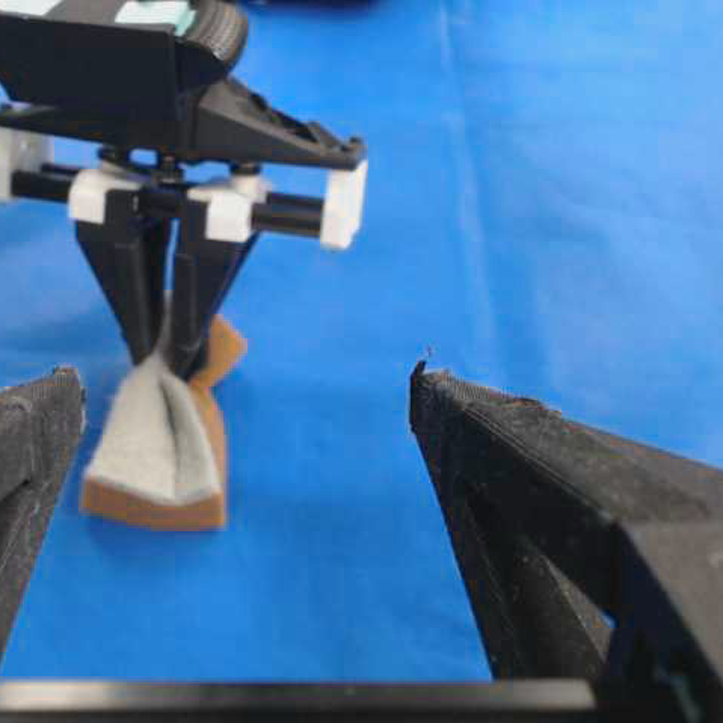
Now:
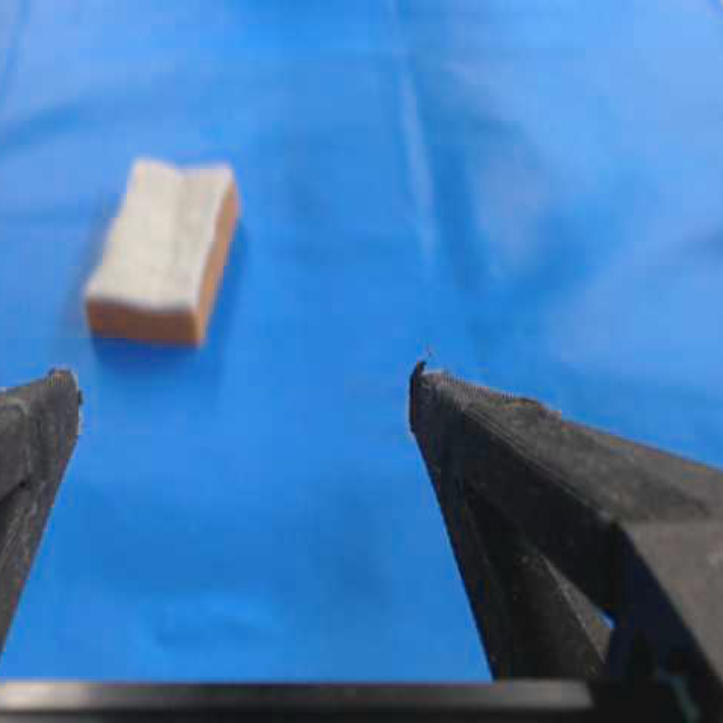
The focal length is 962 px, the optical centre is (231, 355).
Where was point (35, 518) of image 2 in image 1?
on the gripper
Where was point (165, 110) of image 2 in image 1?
hidden
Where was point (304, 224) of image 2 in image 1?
[343, 365]
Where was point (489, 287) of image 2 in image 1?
hidden
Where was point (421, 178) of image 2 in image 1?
[484, 305]
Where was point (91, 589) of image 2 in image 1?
out of view
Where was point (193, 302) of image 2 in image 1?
[210, 497]
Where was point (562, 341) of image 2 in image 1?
hidden
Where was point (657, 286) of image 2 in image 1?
out of view
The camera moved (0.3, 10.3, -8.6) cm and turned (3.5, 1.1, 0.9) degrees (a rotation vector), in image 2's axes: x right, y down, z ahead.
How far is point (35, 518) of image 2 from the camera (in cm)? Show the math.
In image 1: it moves with the camera, so can't triangulate
Depth by eye ≈ 14.5 cm
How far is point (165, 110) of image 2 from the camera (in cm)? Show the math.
In image 1: hidden, so can't triangulate
Depth by eye ≈ 60.5 cm
